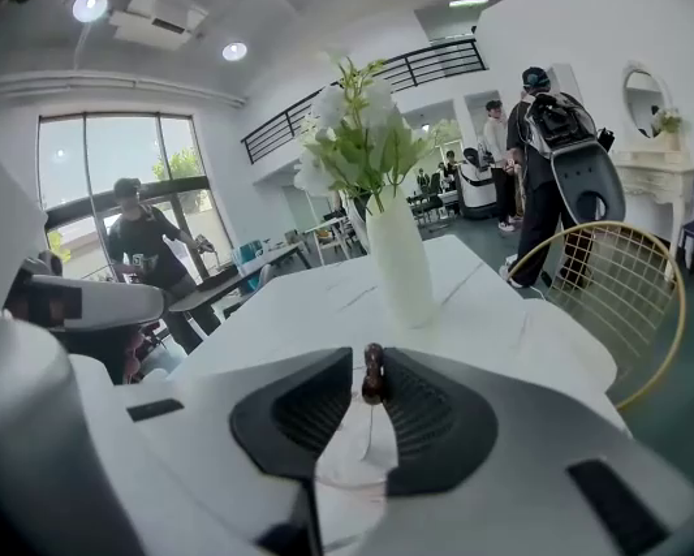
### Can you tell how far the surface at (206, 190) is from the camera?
Approximately 394 cm

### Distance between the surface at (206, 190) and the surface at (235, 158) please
Approximately 119 cm

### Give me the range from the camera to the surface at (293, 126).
Approximately 387 cm

